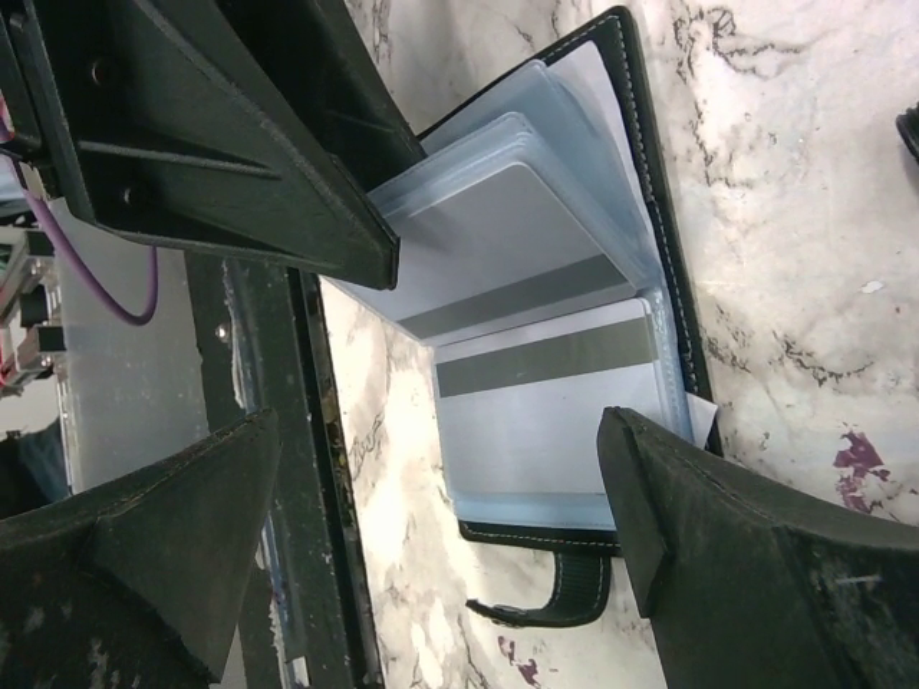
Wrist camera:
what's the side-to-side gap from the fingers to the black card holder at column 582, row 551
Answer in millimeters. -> Right by 43 mm.
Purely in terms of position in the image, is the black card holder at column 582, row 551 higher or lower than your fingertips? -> Lower.
